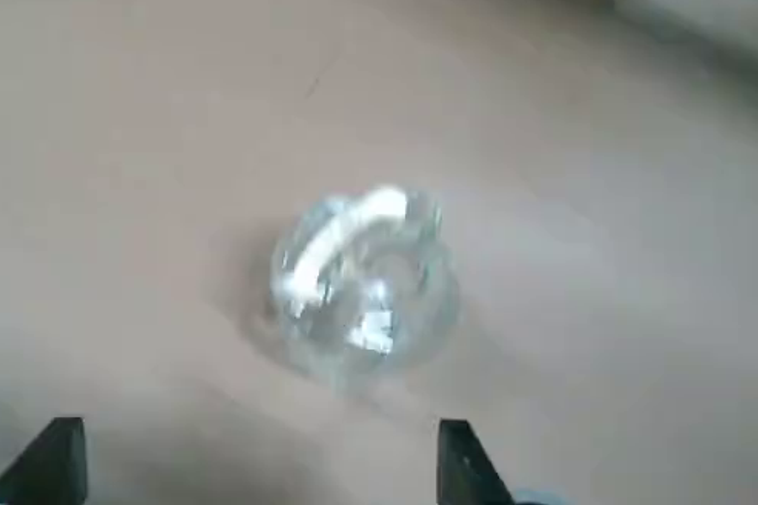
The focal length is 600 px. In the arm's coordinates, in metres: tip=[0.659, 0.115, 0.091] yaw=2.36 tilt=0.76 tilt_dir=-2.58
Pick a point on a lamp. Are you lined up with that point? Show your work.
Lamp: pixel (364, 288)
Where the gripper would land if lowered straight down: (230, 495)
Offset right in the image: about 0.047 m
Offset up in the image: about 0.078 m
Image right, in the arm's axes = (cos(yaw), sin(yaw)) = (cos(2.36), sin(2.36)) = (-0.710, 0.704)
Image up, in the arm's axes = (-sin(yaw), cos(yaw)) = (-0.704, -0.710)
Move = offset right * image right + offset up * image up = 0.047 * (-0.710, 0.704) + 0.078 * (-0.704, -0.710) = (-0.088, -0.022) m
New position = tip + move = (0.659, 0.115) + (-0.088, -0.022) = (0.571, 0.093) m
Length of the move = sqrt((-0.088)^2 + (-0.022)^2) = 0.091 m
Lined up (within 0.02 m)? 0.091 >= 0.02, so no
